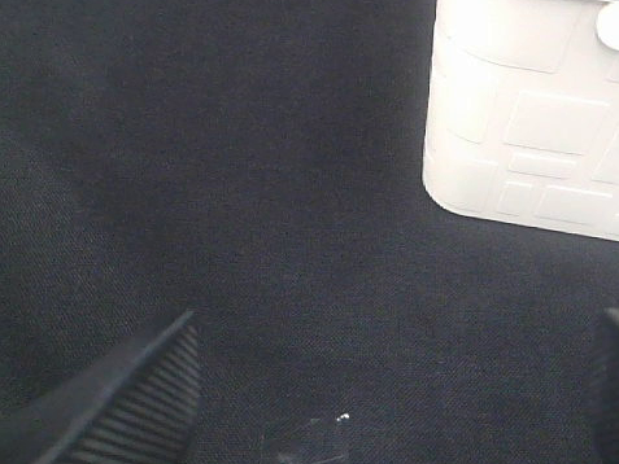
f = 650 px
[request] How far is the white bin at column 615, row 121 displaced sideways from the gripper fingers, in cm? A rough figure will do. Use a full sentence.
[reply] Measured left/right from the fingertips, the white bin at column 615, row 121 sits 12 cm right.
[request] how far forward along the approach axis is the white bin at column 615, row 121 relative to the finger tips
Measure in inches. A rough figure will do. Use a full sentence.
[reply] Along the tool axis, the white bin at column 615, row 121 sits beyond the tool tip by 9 in.
